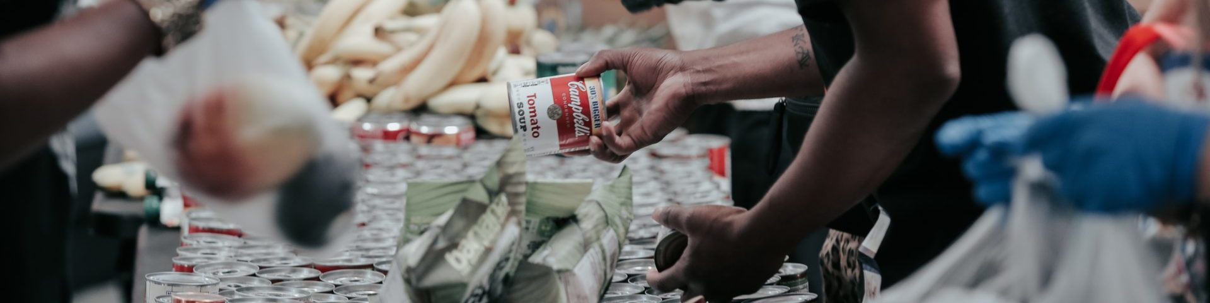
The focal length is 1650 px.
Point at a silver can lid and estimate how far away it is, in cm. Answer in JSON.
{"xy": [181, 279], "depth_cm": 145.0}
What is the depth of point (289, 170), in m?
1.185
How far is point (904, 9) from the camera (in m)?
1.204
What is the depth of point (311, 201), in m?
1.199
